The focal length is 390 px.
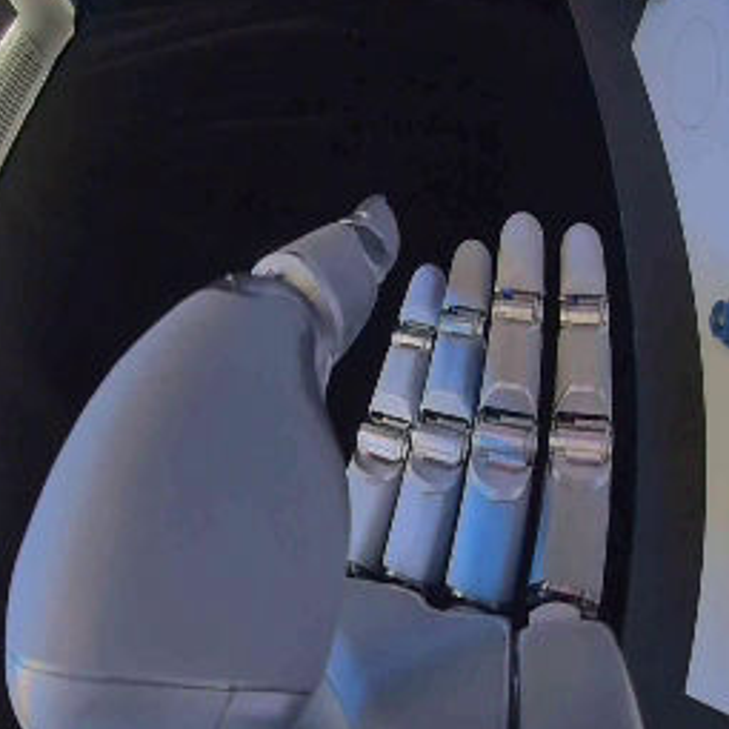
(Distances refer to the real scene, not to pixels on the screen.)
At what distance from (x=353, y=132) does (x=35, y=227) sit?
0.873 metres

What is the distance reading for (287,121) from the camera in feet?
2.381

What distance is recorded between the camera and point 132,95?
33.30 inches

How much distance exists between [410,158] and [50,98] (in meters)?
1.287

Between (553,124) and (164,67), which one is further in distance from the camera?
(164,67)

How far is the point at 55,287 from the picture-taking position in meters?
0.727

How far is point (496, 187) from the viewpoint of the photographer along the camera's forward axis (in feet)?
2.077

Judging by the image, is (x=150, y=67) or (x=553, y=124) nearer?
(x=553, y=124)

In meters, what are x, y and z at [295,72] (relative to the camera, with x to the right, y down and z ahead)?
(-0.135, -0.510, 0.754)

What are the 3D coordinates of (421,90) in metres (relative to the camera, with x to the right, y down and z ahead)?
(0.124, -0.427, 0.697)

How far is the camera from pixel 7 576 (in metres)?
0.570

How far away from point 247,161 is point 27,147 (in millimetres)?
929

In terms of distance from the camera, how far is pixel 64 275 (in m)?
0.731

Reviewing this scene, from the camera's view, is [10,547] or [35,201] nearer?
[10,547]

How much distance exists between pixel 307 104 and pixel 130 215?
437 mm

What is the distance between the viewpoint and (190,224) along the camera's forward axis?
70.6 cm

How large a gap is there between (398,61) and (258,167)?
0.342 meters

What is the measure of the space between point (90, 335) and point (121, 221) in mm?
222

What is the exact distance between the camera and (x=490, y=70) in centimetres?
68.6

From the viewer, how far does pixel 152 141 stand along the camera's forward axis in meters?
0.784

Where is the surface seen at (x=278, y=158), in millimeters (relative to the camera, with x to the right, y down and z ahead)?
(-160, -322, 708)
